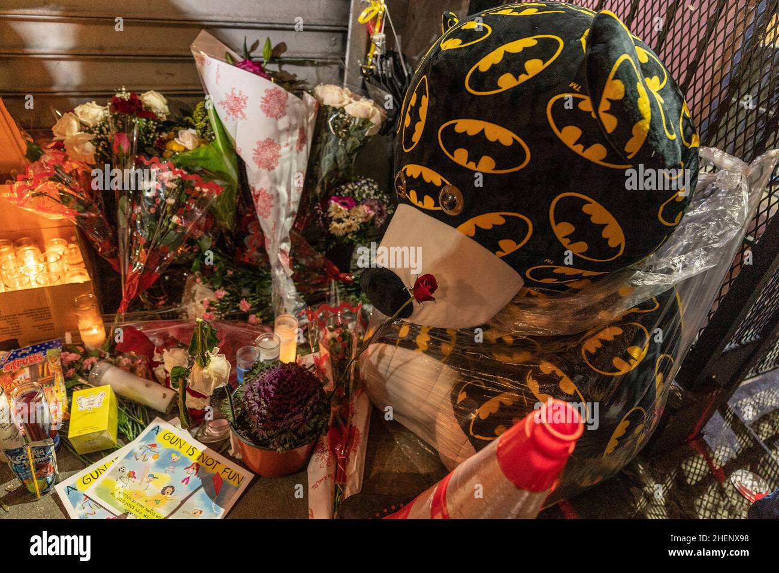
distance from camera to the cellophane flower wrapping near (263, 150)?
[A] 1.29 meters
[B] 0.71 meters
A
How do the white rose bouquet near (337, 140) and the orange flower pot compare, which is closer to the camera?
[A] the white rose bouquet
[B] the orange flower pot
B
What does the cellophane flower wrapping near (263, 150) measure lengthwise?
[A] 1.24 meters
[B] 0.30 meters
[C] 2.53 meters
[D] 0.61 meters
D
